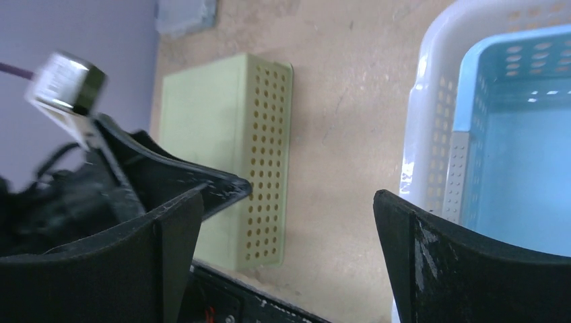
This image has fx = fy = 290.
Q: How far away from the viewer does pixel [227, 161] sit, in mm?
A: 361
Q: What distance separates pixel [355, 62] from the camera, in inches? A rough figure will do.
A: 14
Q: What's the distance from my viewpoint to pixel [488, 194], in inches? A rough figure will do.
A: 10
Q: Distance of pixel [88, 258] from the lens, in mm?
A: 67
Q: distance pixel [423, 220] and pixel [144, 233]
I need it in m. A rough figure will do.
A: 0.09
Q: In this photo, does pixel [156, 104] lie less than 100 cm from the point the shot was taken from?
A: Yes.
